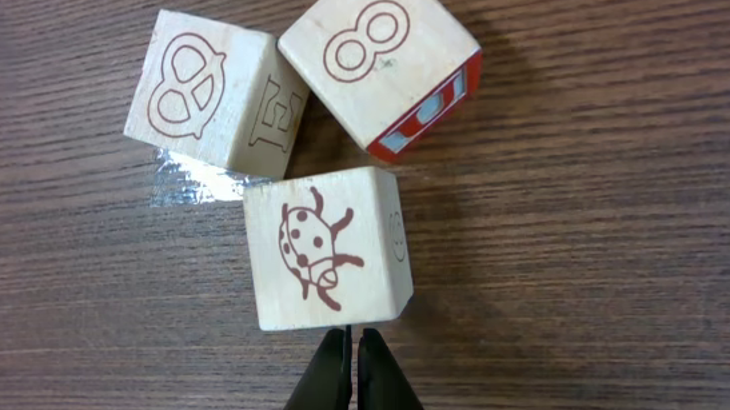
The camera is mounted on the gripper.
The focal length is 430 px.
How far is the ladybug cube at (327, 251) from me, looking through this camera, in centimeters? Maybe 8.5 cm.
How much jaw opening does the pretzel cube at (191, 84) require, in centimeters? Looks like 3.8 cm.
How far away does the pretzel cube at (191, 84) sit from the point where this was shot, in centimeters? 9.4 cm from the camera.
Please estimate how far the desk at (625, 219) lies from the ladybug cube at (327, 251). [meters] Around 0.070 m, point to point.
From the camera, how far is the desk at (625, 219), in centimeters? It's 10.0 cm away.
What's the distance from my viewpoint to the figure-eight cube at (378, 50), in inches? About 3.4 in from the camera.
